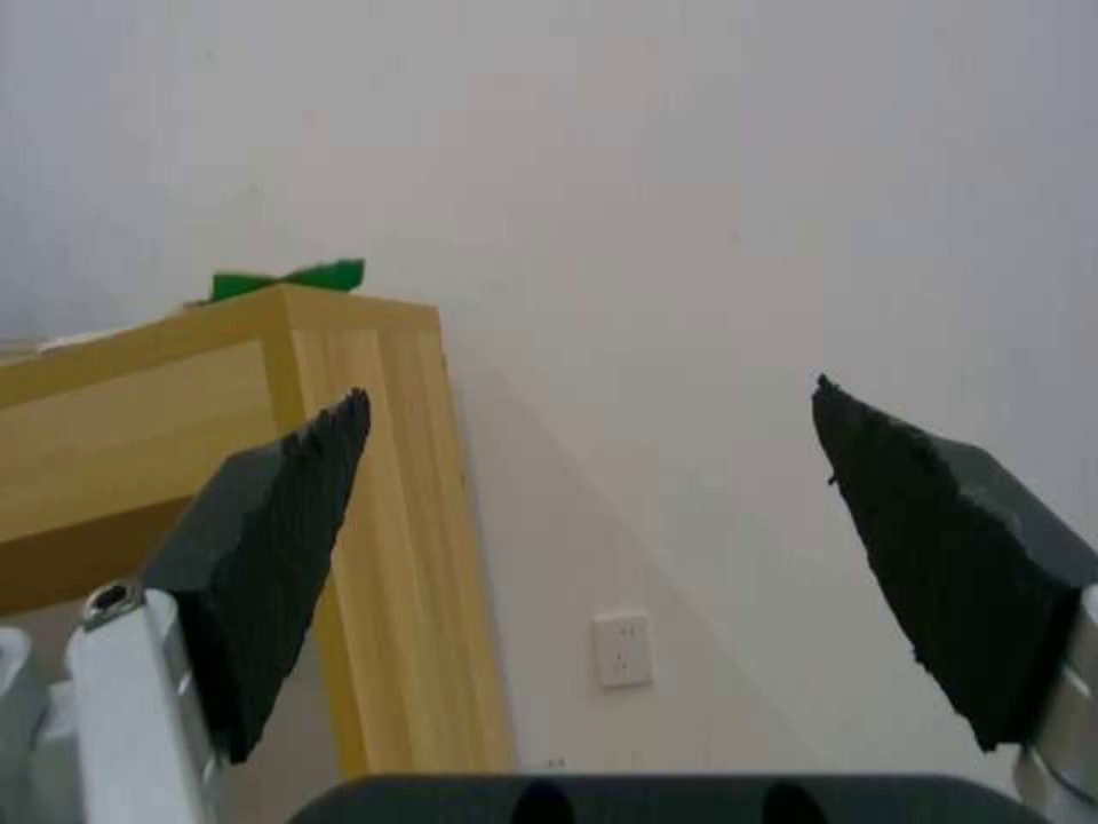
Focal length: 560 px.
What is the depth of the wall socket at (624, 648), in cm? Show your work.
Real span ≈ 8.7 cm
Endpoints: (595, 650), (651, 647)
Apparent span = sqrt((651 - 595)^2 + (650 - 647)^2) = 56 px
Depth = focal length * real span / apparent span = 560 * 8.7 / 56 = 87.0 cm
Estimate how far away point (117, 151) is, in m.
0.884
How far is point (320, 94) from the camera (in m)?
0.841
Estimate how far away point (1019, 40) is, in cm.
73.3
